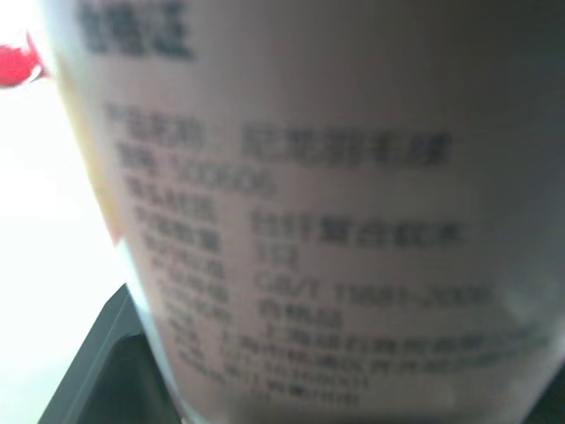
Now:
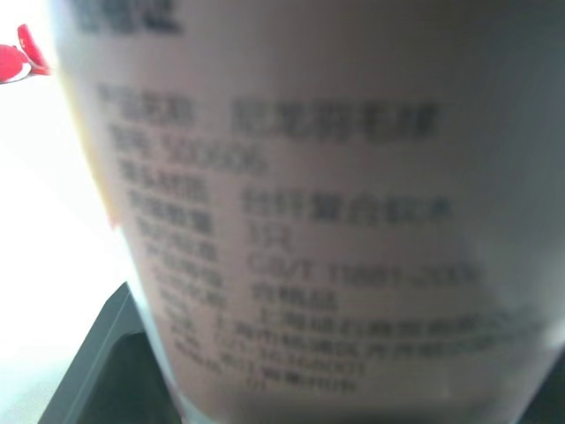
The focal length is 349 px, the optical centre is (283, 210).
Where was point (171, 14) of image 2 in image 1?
moved
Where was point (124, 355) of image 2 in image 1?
on the gripper
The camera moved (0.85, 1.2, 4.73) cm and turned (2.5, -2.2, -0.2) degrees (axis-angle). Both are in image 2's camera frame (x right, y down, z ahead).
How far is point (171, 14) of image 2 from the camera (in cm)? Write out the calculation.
Match in image 1: it moved, so can't triangulate
Depth by eye ≈ 3.6 cm
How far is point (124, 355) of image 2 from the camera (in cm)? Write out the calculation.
Match in image 1: it moves with the camera, so can't triangulate
Depth by eye ≈ 6.2 cm
